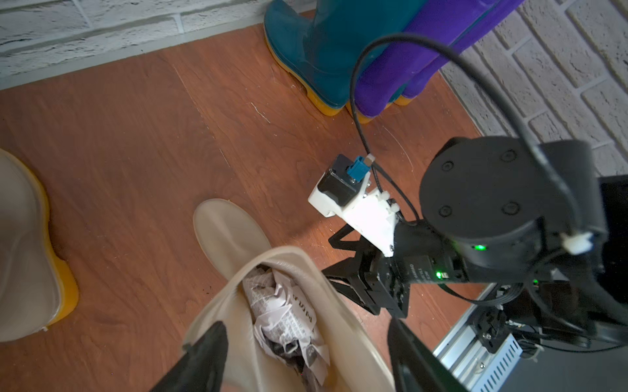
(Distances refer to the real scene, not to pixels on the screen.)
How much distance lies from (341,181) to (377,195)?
0.04 meters

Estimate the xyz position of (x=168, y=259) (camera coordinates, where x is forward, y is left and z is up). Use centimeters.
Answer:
(32.9, 20.9, -8.0)

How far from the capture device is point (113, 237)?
0.32 metres

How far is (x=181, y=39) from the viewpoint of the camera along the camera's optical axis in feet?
1.38

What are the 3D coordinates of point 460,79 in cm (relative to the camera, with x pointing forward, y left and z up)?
(57.7, -39.7, 30.2)

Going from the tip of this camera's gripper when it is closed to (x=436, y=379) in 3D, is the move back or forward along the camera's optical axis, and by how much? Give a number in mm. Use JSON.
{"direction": "back", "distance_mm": 32}

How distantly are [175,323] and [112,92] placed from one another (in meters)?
0.36

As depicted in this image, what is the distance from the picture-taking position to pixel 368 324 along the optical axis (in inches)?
14.96

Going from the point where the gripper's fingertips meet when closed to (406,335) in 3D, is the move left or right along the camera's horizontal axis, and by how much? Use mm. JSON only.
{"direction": "right", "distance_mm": 36}

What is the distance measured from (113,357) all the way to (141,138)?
29.8cm

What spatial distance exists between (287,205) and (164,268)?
206mm

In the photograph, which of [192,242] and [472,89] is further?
[472,89]

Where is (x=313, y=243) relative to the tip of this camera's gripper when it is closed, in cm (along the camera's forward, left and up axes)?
(29.3, -0.8, -1.9)

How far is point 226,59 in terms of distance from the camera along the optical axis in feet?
1.41

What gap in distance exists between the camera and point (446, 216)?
130mm

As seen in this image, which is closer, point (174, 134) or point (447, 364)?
point (174, 134)

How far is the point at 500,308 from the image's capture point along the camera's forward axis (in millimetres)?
444

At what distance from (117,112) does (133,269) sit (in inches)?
9.44

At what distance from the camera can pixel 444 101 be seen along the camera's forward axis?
558mm

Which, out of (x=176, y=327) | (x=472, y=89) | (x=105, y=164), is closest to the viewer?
(x=176, y=327)

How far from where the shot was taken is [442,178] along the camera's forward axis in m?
0.14

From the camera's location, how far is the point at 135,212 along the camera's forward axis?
333mm

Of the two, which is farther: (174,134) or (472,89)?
(472,89)

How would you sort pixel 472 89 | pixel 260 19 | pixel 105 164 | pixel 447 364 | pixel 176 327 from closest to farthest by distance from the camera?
pixel 176 327
pixel 105 164
pixel 447 364
pixel 260 19
pixel 472 89

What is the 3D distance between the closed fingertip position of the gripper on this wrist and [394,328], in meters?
0.04

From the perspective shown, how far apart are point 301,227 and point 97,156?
1.094ft

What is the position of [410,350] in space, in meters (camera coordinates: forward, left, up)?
(0.077, -0.035, -0.049)
